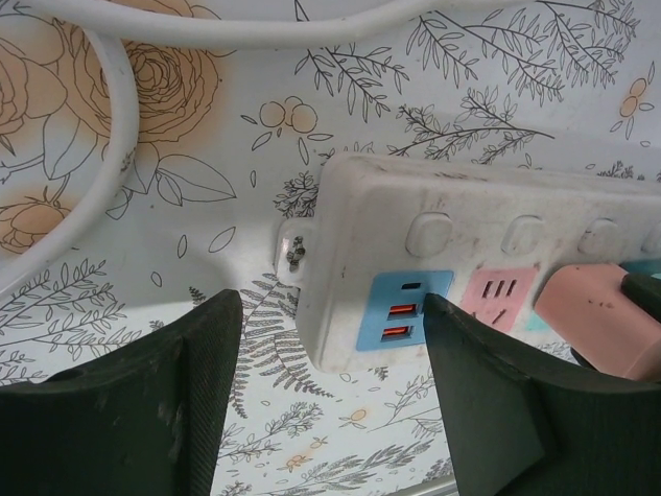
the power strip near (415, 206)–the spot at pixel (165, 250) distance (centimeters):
8.4
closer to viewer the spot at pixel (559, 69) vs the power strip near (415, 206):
power strip near (415, 206)
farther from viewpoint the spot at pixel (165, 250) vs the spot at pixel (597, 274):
spot at pixel (597, 274)
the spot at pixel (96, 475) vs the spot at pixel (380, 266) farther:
spot at pixel (380, 266)
